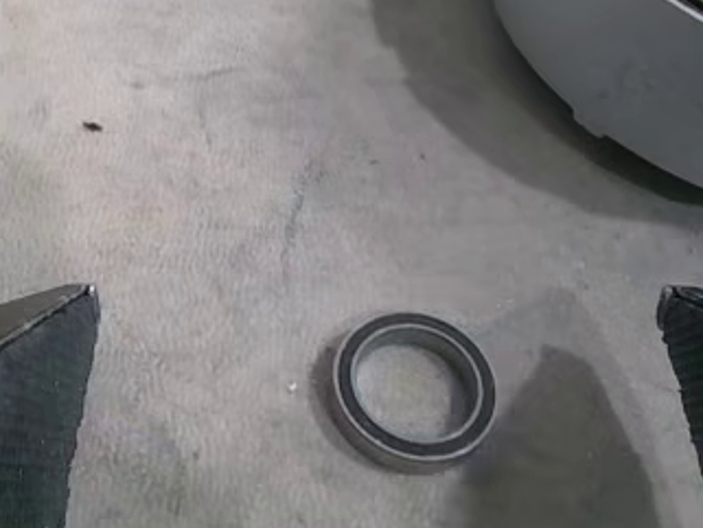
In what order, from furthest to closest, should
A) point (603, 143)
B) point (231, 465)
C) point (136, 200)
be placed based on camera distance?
point (603, 143) > point (136, 200) > point (231, 465)

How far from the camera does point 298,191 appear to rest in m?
0.121

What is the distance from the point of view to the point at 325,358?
0.105 m

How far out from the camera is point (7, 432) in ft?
0.246

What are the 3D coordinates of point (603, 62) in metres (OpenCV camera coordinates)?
(0.036, -0.029, 0.126)

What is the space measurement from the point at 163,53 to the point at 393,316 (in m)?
0.059

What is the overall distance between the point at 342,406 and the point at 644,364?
41 millimetres

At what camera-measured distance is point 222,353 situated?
0.336 feet

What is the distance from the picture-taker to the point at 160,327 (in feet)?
0.339

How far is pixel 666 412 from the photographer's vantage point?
10.8cm

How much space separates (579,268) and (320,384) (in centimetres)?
4.2

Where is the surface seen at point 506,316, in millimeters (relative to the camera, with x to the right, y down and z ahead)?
(20, 7, 113)

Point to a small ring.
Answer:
[415,391]

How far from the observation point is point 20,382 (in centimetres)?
7.9

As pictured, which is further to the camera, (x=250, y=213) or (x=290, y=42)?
(x=290, y=42)

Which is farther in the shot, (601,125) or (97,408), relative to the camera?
(601,125)

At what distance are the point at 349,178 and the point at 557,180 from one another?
1.28 inches

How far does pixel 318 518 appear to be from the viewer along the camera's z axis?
0.303 feet
